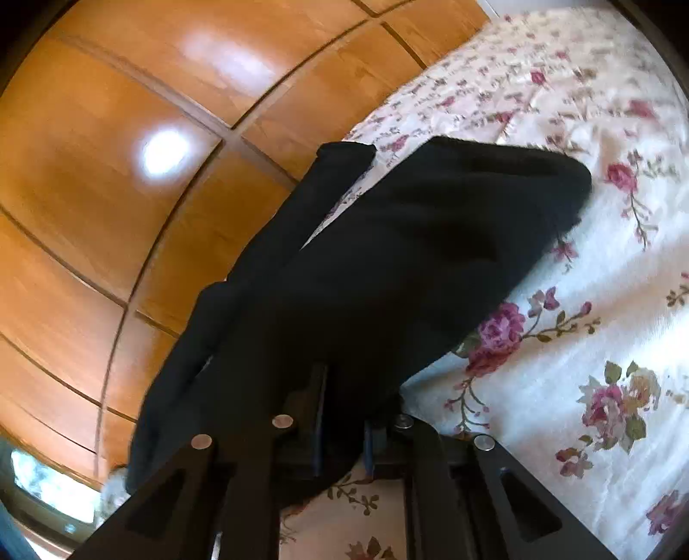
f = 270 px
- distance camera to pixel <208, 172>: 38cm
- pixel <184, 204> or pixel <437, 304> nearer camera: Pixel <437, 304>
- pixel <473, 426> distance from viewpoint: 8cm
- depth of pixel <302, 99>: 36cm
